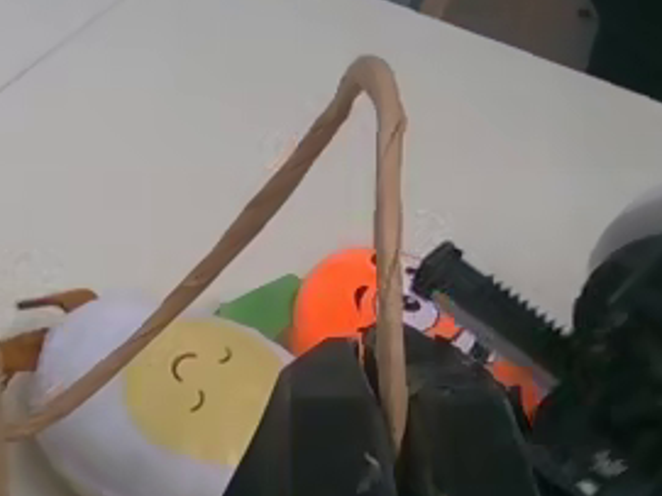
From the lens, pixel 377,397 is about 0.076 m away.
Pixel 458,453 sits 0.069 m from the camera.
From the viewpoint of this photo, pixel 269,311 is 0.327 m away.
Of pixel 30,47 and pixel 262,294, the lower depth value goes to pixel 262,294.
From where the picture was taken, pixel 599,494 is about 0.171 m away.
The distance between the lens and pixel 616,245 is 0.186 m.
